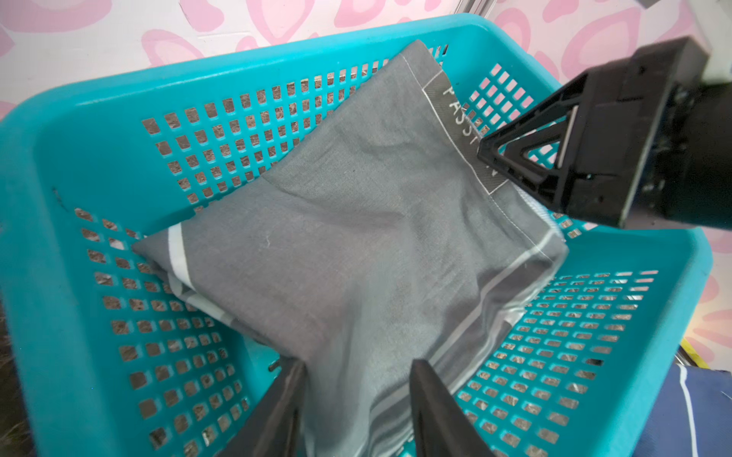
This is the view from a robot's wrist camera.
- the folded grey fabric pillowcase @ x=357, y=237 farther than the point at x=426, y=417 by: 11 cm
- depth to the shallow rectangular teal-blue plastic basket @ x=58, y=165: 11 cm
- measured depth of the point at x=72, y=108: 11 cm
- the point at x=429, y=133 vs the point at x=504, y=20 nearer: the point at x=429, y=133
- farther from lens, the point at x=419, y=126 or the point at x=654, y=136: the point at x=419, y=126
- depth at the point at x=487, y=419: 15 cm
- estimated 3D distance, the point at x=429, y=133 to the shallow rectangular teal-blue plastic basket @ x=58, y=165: 23 cm
